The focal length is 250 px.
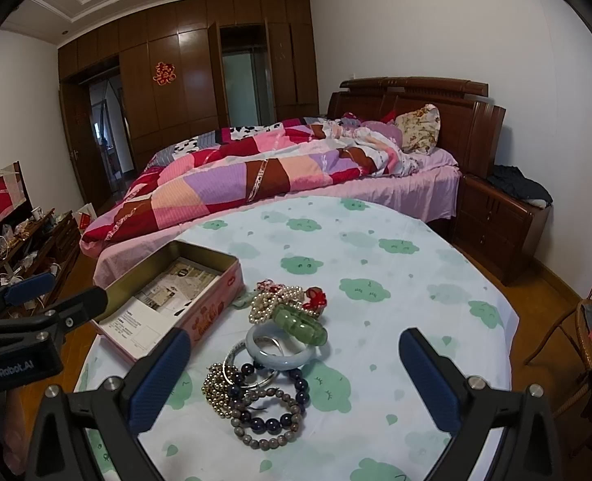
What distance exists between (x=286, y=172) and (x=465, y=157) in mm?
1138

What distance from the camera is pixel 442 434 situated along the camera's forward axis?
0.467 ft

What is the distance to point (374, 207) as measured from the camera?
521 millimetres

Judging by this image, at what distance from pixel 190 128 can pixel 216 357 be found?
331.3 cm

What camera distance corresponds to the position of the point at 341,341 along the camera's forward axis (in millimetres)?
261

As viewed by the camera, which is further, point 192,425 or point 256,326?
point 256,326

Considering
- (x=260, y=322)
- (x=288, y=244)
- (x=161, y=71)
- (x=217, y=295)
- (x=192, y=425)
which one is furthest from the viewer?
(x=161, y=71)

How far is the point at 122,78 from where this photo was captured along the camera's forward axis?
2.093 meters

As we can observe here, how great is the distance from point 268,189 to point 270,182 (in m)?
0.033

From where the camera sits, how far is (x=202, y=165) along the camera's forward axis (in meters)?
1.101

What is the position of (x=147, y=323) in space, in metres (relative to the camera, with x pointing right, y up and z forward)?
(-0.204, -0.110, 0.284)

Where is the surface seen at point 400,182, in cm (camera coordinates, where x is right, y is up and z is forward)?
(52.0, 29.5, 114.9)

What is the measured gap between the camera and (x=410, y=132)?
1421 millimetres

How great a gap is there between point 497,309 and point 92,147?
14.646ft

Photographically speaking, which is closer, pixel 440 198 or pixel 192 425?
pixel 192 425

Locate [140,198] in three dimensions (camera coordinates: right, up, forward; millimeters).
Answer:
(-698, 201, 957)

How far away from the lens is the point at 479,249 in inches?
46.49

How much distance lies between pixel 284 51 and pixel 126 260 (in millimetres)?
3284

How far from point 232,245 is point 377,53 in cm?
256.0

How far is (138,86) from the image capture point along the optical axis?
225.4 centimetres

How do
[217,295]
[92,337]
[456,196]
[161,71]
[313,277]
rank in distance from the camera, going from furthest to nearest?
[161,71] → [456,196] → [92,337] → [313,277] → [217,295]

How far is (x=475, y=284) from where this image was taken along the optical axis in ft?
0.962

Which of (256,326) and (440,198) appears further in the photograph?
(440,198)
